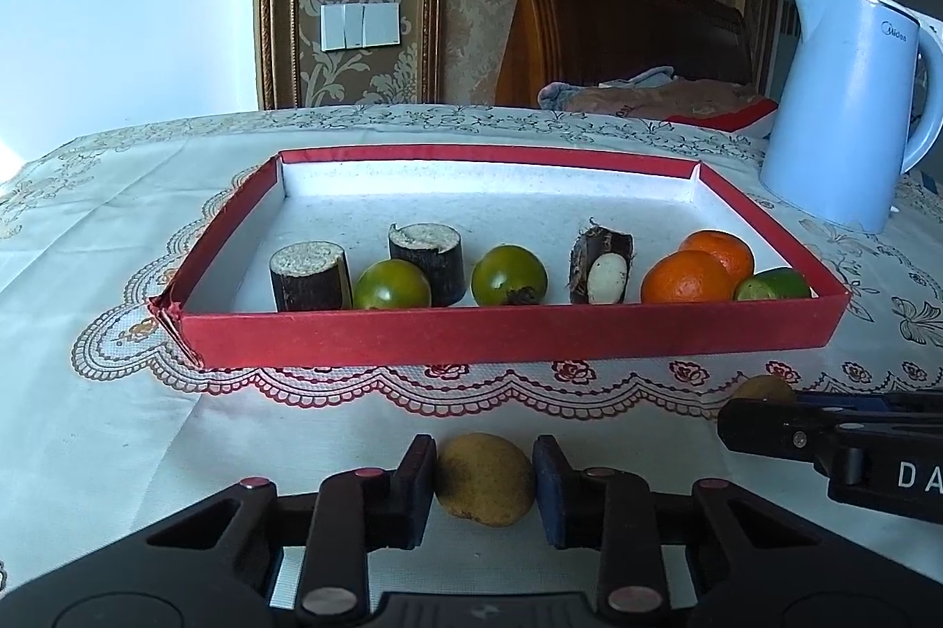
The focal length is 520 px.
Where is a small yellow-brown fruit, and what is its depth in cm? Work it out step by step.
Location: (483, 476)
Edges: (475, 521), (496, 436)
Size in the image = √((496 - 475)² + (521 - 436)²) = 88 px
Actual size ≈ 2.4 cm
Depth = focal length · actual size / size in the image = 520 · 2.4 / 88 = 14.2 cm
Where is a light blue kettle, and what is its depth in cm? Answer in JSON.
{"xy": [838, 147], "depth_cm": 37.6}
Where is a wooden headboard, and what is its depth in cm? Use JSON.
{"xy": [591, 18], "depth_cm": 121.5}
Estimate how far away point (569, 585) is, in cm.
13.6
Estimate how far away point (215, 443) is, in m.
0.17
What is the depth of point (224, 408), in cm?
18.3
